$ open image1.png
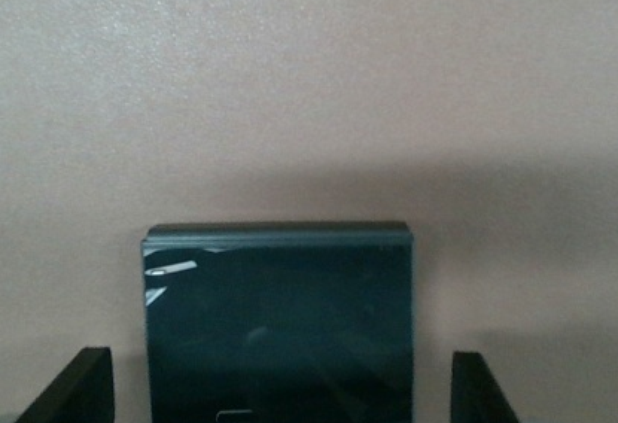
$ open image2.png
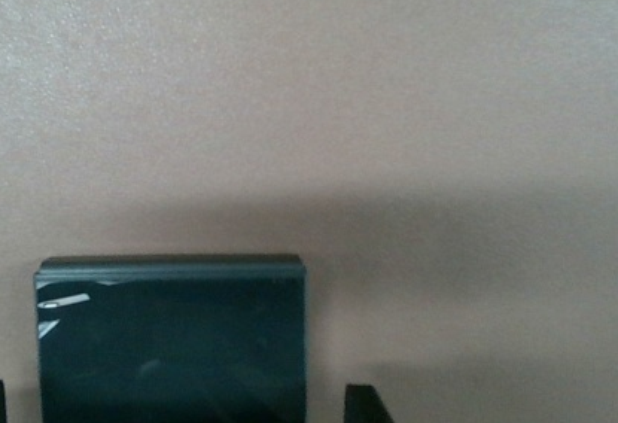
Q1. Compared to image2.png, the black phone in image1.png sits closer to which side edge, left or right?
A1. Right.

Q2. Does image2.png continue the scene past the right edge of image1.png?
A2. Yes.

